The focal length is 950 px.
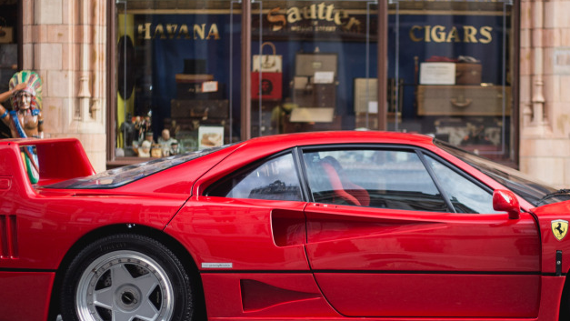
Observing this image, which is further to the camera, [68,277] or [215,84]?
[215,84]

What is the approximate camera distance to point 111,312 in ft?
17.9

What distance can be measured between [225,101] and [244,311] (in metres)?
6.03

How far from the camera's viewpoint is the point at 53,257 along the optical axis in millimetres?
5487

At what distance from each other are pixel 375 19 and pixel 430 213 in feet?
19.4

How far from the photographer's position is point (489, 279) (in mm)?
5113

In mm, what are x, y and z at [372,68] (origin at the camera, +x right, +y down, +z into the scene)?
(1007, -1060, 10902)

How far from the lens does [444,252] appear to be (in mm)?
5139

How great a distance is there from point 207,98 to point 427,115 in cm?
256

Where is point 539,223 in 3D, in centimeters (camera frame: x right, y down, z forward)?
(140, 35, 510)

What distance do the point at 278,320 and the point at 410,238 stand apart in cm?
86

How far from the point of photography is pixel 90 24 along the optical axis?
35.7 ft

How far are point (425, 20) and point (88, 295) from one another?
21.1 ft

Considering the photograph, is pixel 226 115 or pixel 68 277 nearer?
pixel 68 277

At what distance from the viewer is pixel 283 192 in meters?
5.46

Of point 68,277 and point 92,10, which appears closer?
point 68,277

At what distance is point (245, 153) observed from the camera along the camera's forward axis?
5.61 m

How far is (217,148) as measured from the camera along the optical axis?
579 cm

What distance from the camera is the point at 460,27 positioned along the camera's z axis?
1076 centimetres

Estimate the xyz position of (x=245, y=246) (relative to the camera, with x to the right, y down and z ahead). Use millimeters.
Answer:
(-212, 477, 5294)

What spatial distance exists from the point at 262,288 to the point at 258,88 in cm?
595
